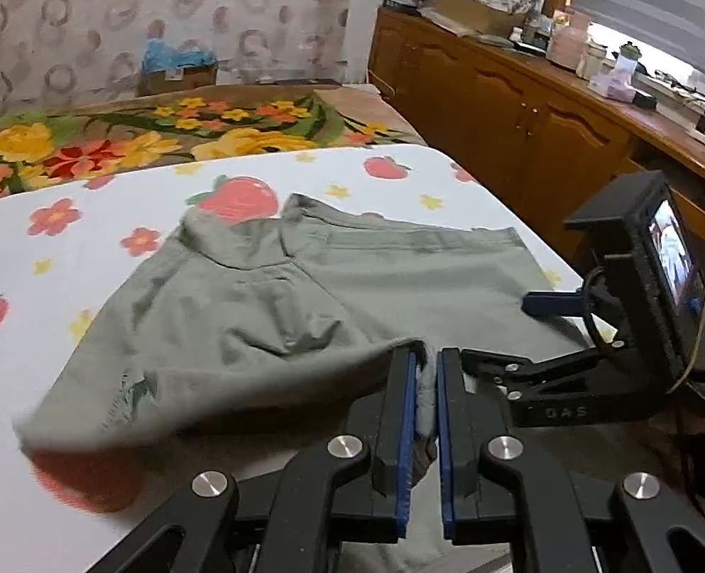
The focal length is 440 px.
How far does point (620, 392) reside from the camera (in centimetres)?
18.0

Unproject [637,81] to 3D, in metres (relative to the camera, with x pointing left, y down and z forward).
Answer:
(-1.041, -0.769, 1.252)

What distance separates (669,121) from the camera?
1.157m

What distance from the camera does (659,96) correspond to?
119.4cm

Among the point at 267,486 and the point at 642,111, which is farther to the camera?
the point at 642,111

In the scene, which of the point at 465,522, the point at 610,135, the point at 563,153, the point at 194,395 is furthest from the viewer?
the point at 563,153

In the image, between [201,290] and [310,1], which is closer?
[201,290]

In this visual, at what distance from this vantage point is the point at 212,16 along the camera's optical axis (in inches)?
63.74

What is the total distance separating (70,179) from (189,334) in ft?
2.749

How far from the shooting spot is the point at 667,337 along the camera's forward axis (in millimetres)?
162

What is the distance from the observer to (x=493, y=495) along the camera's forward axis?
0.235 ft

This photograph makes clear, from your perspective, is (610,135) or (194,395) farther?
(610,135)

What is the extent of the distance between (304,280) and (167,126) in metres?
1.002

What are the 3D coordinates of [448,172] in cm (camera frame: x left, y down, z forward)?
(-10.7, -12.9, 47.9)

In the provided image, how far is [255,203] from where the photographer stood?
38.2 centimetres

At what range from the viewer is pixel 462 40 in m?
1.517

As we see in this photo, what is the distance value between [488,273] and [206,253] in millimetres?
219

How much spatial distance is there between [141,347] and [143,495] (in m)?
0.091

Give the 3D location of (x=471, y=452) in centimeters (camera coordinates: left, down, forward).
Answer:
(-2.3, 3.4, 8.2)

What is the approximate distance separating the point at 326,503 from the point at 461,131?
178.0 cm

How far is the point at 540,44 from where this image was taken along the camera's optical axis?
1.489 metres

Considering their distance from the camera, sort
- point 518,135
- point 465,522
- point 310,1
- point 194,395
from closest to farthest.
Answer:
point 465,522, point 194,395, point 518,135, point 310,1

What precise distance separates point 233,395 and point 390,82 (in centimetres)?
209.1
